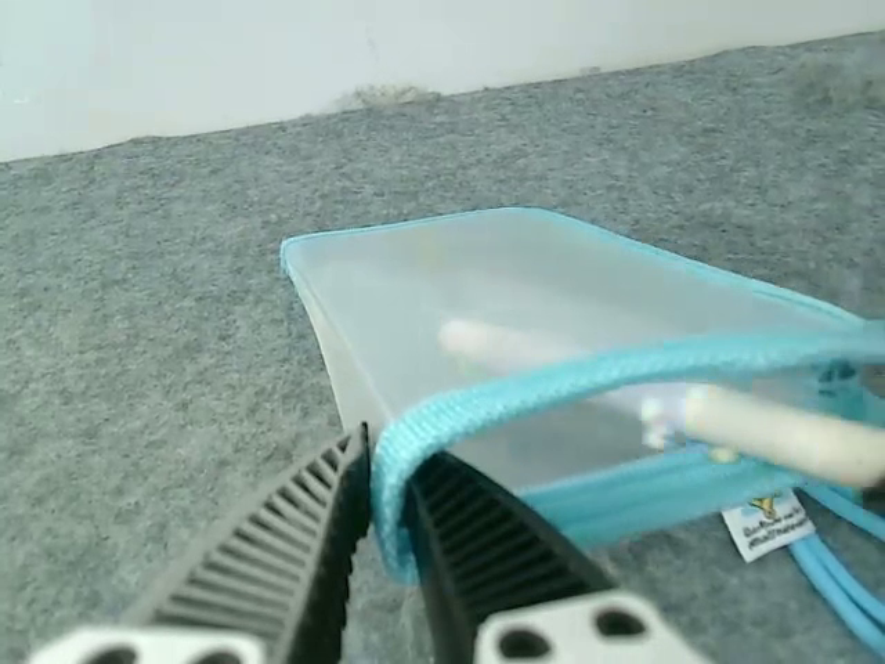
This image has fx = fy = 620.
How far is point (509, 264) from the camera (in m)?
0.273
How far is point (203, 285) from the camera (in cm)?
30.1
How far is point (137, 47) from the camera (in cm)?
36.8
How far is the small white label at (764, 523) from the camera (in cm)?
21.2
